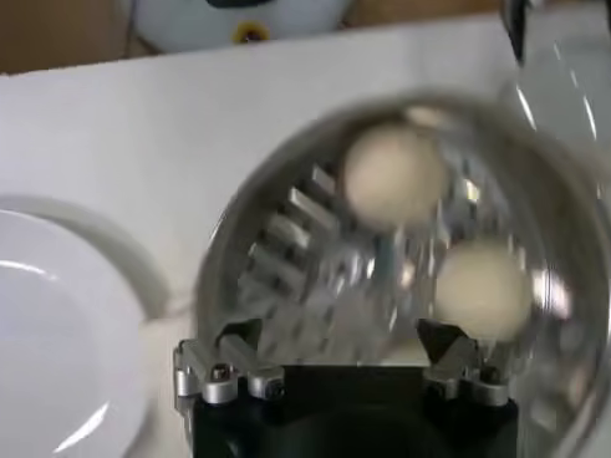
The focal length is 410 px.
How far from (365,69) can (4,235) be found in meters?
0.410

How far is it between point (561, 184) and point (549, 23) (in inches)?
12.67

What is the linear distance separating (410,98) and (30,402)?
474 millimetres

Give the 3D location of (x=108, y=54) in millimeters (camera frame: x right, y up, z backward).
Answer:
(-480, 428, -1013)

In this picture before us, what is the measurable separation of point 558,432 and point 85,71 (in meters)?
0.523

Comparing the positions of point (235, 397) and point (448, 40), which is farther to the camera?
point (448, 40)

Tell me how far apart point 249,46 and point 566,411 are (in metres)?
0.439

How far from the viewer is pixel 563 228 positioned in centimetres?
29.9

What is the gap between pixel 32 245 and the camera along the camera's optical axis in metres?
0.412

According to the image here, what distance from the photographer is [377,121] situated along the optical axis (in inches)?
11.00

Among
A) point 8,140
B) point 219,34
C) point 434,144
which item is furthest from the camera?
point 219,34

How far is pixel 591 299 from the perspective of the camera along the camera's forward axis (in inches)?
11.59

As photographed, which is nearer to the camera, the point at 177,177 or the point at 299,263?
the point at 299,263

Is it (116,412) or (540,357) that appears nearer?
(540,357)

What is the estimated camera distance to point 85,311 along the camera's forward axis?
1.400 ft

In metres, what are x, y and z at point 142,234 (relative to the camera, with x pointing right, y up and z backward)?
(-0.171, -0.006, -0.435)

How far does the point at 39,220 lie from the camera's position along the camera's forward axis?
1.325 ft

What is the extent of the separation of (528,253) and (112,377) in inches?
16.56

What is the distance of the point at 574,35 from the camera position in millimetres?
485

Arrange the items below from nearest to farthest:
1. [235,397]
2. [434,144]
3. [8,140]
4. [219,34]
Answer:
[235,397] < [434,144] < [8,140] < [219,34]

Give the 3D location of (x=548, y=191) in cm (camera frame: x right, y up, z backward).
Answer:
(17.7, 2.8, -28.9)

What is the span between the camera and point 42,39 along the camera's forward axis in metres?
0.991

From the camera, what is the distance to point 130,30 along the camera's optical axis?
0.927 metres
